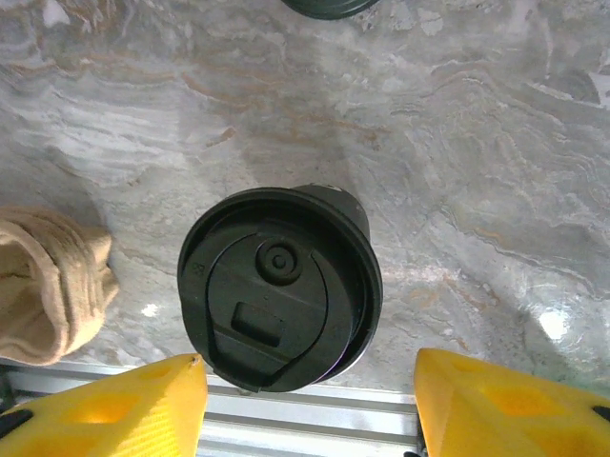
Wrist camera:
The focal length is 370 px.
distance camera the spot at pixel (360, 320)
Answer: Roughly 14.4 cm.
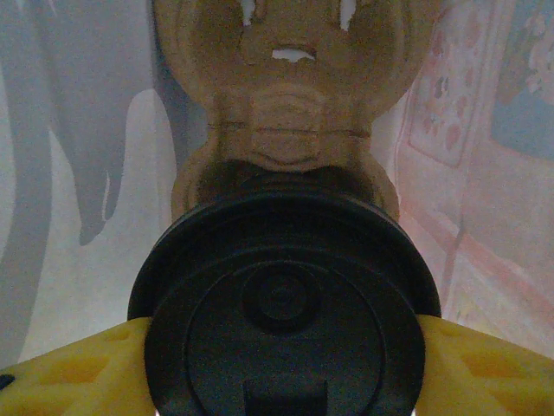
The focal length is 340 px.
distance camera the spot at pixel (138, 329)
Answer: Roughly 8.4 cm.
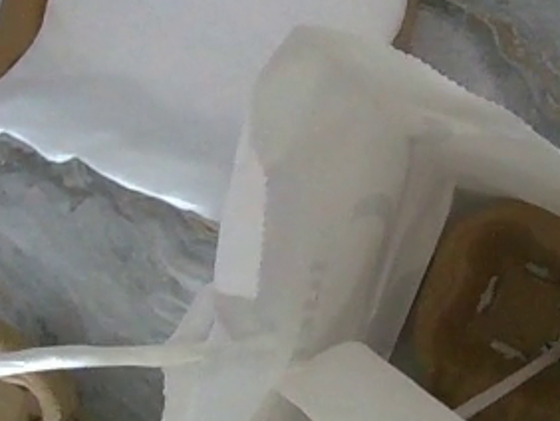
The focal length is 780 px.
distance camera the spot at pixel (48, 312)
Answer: Roughly 49.5 cm.
